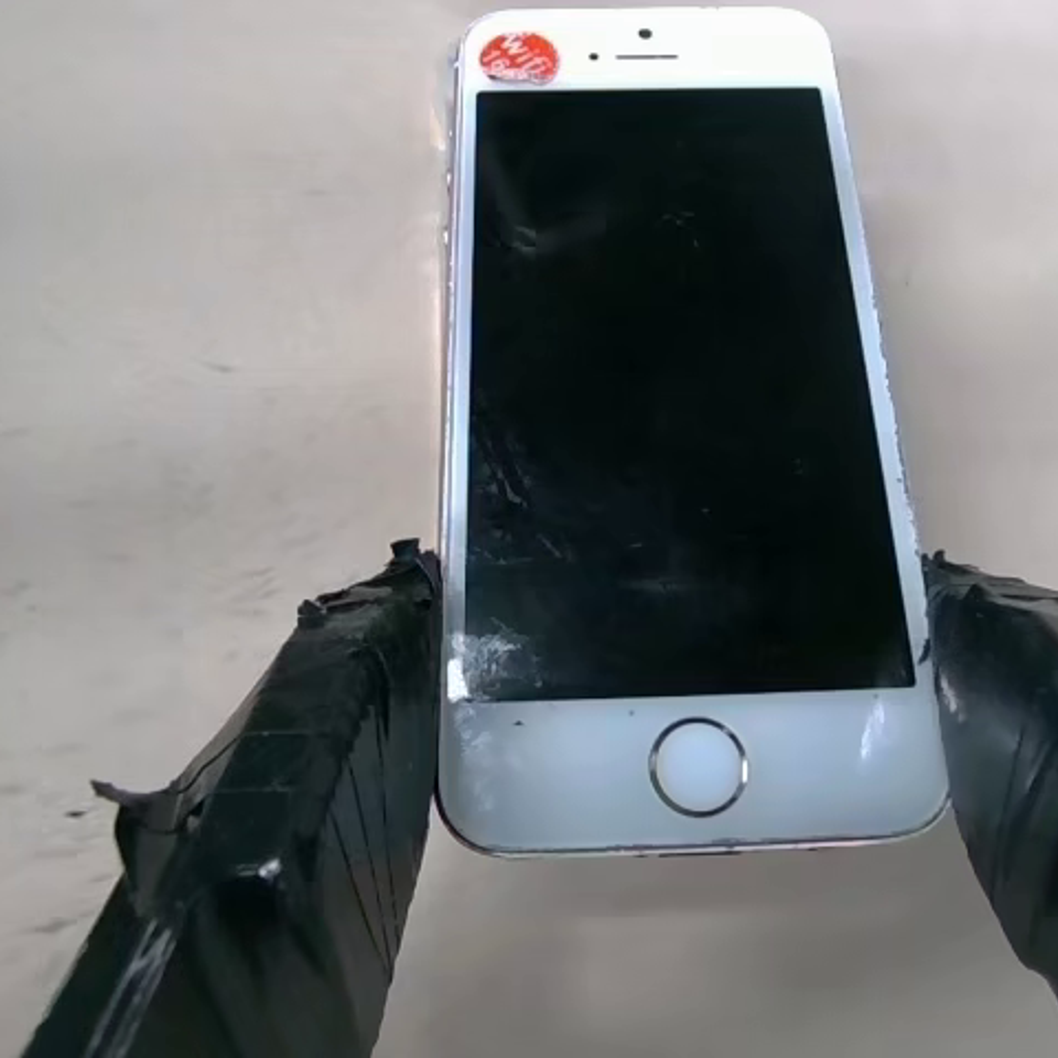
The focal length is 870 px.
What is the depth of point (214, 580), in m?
0.130
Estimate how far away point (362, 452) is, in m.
0.138
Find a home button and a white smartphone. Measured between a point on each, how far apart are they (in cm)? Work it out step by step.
Home button: at (697, 754), depth ≈ 9.4 cm
White smartphone: at (686, 640), depth ≈ 9.9 cm
Difference in the image plane ≈ 1.2 cm
Depth difference = 9.9 - 9.4 = 0.5 cm
Distance = sqrt(difference in the image plane^2 + depth difference^2) = sqrt(1.2^2 + 0.5^2) = 1.3 cm
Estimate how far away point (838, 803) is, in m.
0.093
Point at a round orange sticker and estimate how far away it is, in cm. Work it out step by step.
Location: (514, 56)
Edges: (481, 58), (558, 58)
Apparent size = 558 - 481 = 77 px
True size ≈ 1.1 cm
Distance = focal length * true size / apparent size = 870 * 1.1 / 77 = 12.4 cm
